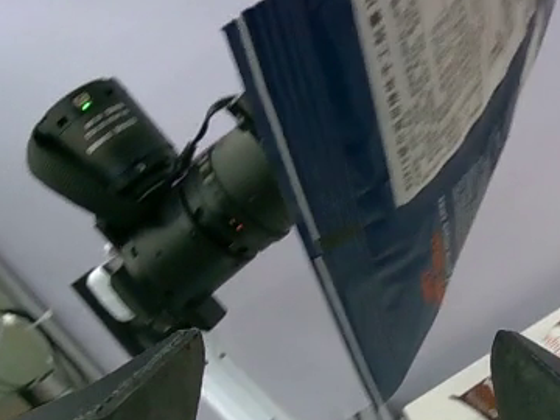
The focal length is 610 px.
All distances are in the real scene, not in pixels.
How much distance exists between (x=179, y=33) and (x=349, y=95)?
678mm

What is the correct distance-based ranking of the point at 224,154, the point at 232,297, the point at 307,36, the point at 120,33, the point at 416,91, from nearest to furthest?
the point at 307,36
the point at 416,91
the point at 224,154
the point at 120,33
the point at 232,297

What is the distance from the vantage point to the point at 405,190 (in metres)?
0.13

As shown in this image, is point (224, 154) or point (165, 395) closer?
point (165, 395)

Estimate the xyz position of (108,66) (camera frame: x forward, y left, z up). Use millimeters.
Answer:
(761, 199, 167)

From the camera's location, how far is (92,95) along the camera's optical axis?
32.0 cm

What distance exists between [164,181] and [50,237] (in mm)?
530

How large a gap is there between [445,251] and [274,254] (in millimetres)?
657

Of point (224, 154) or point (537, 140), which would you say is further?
point (537, 140)

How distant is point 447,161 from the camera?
141mm

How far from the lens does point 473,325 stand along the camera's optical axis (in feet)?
2.75

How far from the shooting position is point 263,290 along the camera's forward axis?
2.693 ft

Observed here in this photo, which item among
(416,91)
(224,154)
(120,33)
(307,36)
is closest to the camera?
(307,36)

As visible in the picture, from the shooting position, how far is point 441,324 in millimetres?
837

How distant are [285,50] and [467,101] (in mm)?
56

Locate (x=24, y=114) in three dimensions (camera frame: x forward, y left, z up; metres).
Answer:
(0.769, 0.300, 0.111)

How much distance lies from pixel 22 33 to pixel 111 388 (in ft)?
2.40

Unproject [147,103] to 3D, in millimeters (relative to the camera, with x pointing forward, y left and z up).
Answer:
(771, 158, 127)

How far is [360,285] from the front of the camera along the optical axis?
0.14 metres

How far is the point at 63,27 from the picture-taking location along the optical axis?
74.9cm

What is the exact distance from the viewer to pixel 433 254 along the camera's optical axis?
0.501 feet

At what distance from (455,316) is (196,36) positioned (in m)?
0.50

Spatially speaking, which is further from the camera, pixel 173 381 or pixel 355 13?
pixel 173 381
